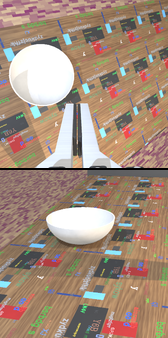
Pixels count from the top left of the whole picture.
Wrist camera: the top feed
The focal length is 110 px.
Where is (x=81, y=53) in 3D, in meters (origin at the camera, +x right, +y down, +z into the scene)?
(-0.011, -0.127, 0.462)

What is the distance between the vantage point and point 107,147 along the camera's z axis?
0.51 m

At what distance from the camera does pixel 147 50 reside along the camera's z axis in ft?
2.04

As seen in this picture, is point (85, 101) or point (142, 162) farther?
point (142, 162)

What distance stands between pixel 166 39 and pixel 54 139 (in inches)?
32.29

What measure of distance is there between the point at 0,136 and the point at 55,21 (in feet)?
1.47

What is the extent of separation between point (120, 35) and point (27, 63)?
1.457 ft

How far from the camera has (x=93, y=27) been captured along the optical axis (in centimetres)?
48.8

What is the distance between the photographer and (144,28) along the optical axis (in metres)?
0.61

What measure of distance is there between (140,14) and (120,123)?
0.58m

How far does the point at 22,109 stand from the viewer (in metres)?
0.37

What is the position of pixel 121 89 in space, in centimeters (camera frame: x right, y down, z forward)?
(17.8, 2.6, 54.3)

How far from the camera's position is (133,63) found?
0.58m

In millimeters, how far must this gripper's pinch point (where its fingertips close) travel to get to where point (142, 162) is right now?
1915

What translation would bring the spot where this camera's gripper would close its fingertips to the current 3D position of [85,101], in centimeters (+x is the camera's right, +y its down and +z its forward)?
(1.0, 4.9, 37.6)

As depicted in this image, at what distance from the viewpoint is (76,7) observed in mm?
1168

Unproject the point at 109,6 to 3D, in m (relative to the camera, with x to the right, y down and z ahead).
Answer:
(0.298, -0.933, 1.339)

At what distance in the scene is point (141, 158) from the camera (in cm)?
150.2

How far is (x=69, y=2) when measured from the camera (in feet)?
3.74

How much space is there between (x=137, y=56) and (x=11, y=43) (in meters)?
0.57
